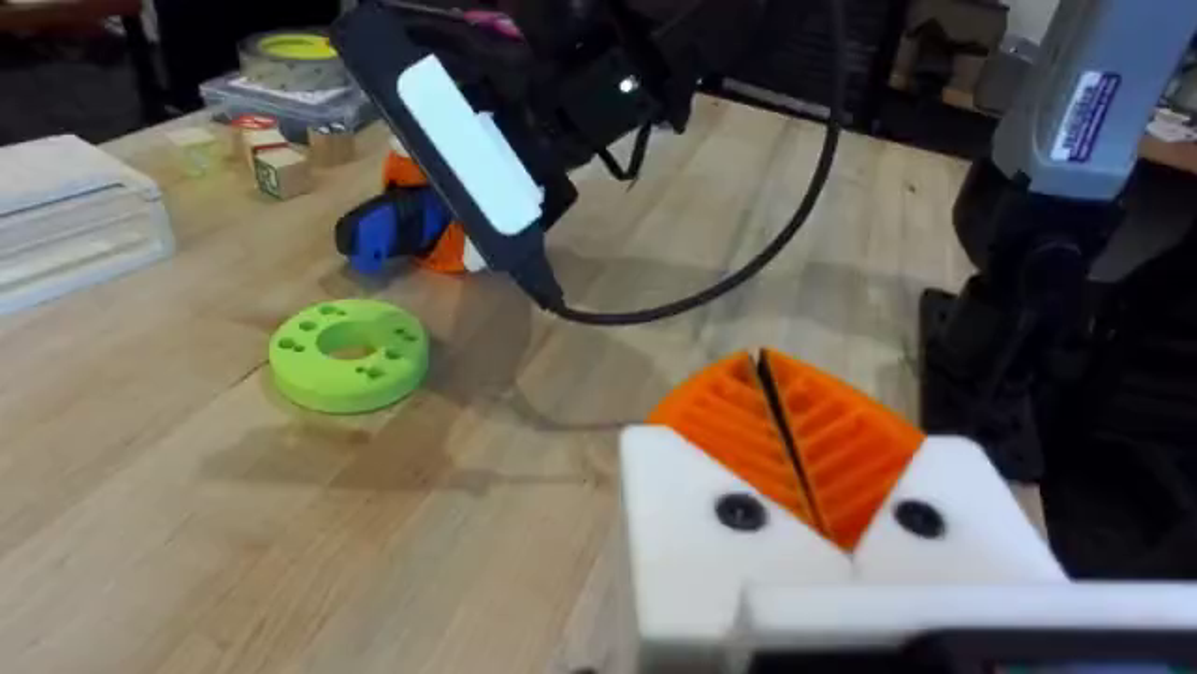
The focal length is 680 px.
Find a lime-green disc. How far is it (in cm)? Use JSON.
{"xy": [350, 345], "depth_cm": 41.8}
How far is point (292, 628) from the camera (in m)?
0.28
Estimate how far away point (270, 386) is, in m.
0.39
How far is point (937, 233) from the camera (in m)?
0.68
